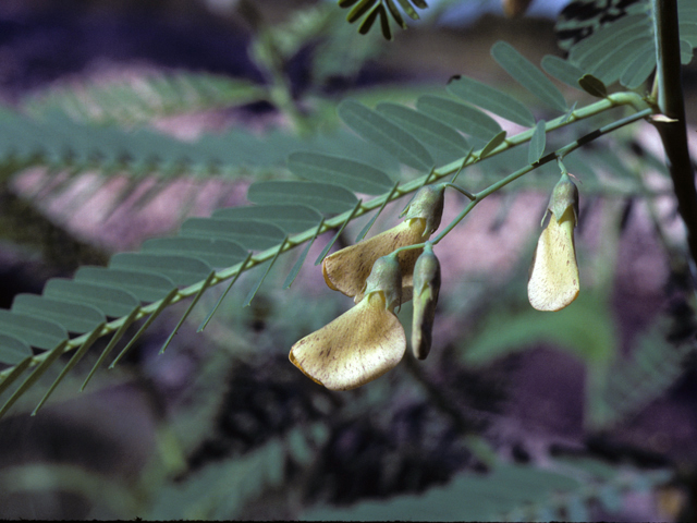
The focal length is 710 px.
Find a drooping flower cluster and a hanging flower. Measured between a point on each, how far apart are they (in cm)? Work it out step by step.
Drooping flower cluster: at (417, 281), depth ~ 8.9 cm
Hanging flower: at (557, 253), depth ~ 9.4 cm
Gap across the image ~ 1.9 cm
Depth gap = 9.4 - 8.9 = 0.5 cm
Straight-line distance = sqrt(gap across the image**2 + depth gap**2) = sqrt(1.9**2 + 0.5**2) = 2.0 cm
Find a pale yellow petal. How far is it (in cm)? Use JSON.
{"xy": [352, 347], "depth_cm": 8.8}
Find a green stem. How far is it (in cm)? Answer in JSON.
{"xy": [539, 162], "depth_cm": 9.5}
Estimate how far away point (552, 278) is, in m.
0.091
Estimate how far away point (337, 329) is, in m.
0.090
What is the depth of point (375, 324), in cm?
9.1
